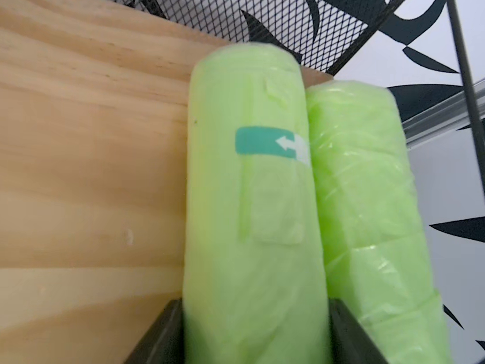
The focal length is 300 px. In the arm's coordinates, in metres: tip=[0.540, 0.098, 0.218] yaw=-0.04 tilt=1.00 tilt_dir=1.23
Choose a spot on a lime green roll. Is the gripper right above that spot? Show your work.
Lime green roll: at (251, 220)
Spot straight below the gripper: (263, 313)
Gap right in the picture ≈ -0.013 m
Gap up in the picture ≈ 0.022 m
Picture right, in the arm's axes = (cos(yaw), sin(yaw)) = (cos(-0.04), sin(-0.04)) = (0.999, -0.040)
Picture up, in the arm's axes = (-sin(yaw), cos(yaw)) = (0.040, 0.999)
Move = gap right · picture right + gap up · picture up = -0.013 · (0.999, -0.040) + 0.022 · (0.040, 0.999) = (-0.012, 0.022) m
Target = tip + move = (0.540, 0.098) + (-0.012, 0.022) = (0.528, 0.120) m
Distance to move = √((-0.012)² + 0.022²) = 0.025 m
Lined up (within 0.02 m)? 0.025 ≥ 0.02, so no
